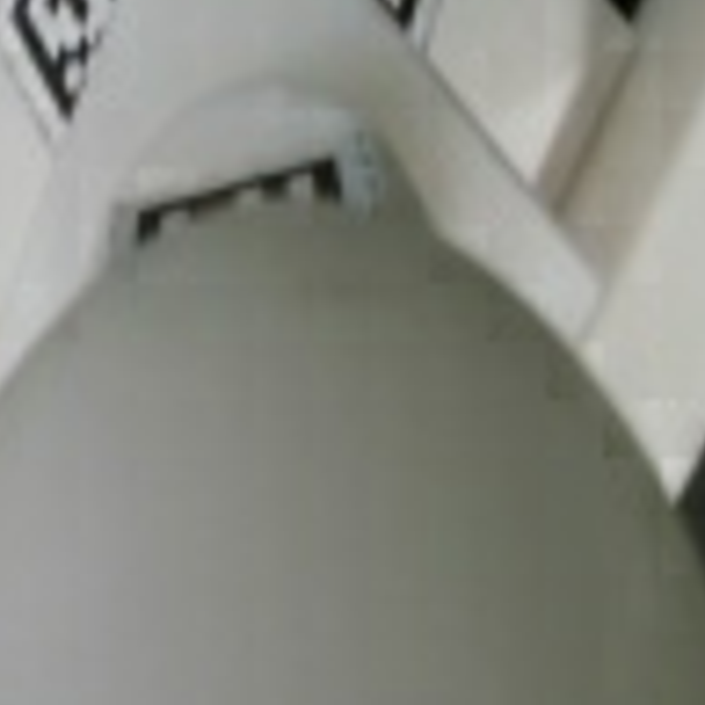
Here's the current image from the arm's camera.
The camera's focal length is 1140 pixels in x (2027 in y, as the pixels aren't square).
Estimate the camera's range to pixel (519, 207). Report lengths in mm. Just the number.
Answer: 133
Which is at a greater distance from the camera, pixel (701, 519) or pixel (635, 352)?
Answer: pixel (701, 519)
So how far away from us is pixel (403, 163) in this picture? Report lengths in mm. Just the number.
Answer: 127
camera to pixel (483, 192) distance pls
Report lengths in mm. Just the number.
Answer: 131
